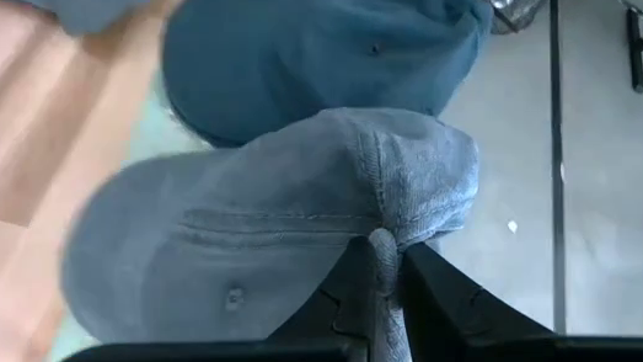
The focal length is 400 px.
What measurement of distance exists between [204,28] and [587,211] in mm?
2191

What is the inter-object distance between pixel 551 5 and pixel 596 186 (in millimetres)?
1238

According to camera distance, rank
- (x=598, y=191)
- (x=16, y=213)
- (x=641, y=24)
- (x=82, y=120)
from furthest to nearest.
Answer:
(x=641, y=24)
(x=598, y=191)
(x=82, y=120)
(x=16, y=213)

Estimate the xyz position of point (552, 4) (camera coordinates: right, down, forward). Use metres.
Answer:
(1.499, -1.146, 2.459)

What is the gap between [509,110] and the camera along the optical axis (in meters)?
1.97

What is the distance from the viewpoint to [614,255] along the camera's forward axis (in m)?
1.89

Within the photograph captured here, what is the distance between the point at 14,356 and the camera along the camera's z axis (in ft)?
1.17

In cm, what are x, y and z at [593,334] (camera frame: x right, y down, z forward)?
(122.2, 69.0, 167.3)

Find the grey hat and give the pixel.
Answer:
(285, 229)

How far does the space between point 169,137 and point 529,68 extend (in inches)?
87.96

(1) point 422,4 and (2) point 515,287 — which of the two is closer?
(1) point 422,4

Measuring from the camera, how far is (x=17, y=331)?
0.36 m

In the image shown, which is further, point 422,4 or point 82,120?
point 82,120

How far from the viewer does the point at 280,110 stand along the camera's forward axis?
0.28 meters

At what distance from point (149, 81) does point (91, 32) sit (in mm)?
72

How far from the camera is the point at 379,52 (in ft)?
0.85

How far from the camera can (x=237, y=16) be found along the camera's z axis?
30.7cm

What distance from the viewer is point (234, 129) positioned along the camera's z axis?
0.30m
